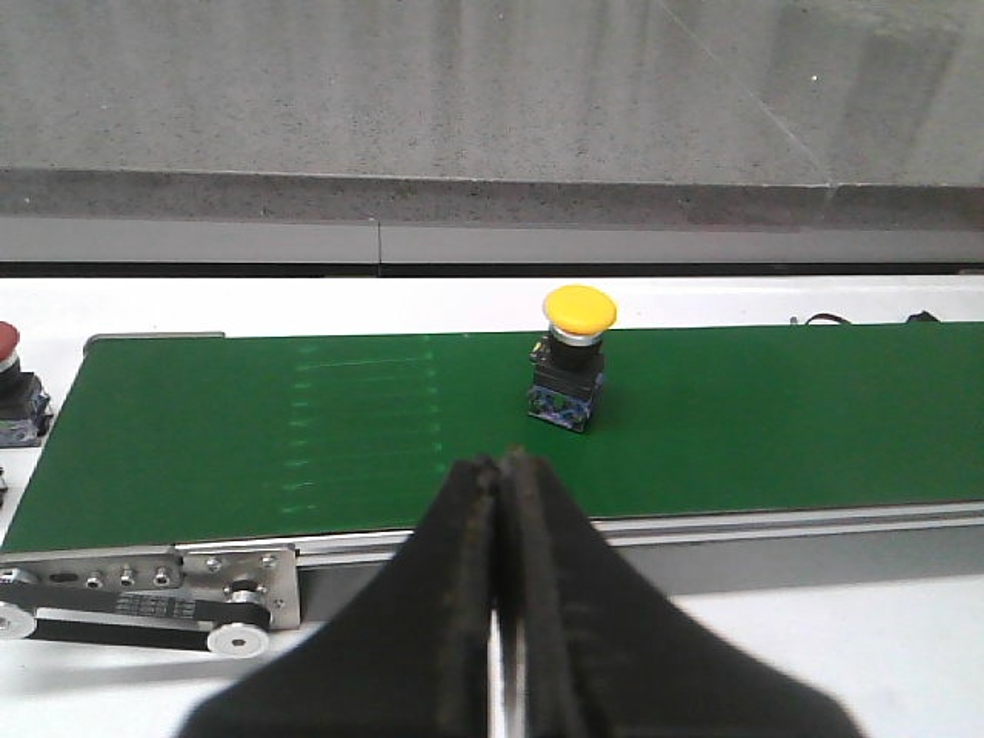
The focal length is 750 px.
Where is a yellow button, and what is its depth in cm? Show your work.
Pixel: (581, 311)
Opposite edges: (545, 309), (615, 309)
Apparent span = 615 − 545 = 70 px
Real span ≈ 3.6 cm
Distance from the camera = focal length × real span / apparent span = 750 × 3.6 / 70 = 38.6 cm
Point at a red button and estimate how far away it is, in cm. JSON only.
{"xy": [8, 334], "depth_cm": 43.8}
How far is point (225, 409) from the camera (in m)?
0.41
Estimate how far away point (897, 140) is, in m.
0.70
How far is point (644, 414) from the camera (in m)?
0.43
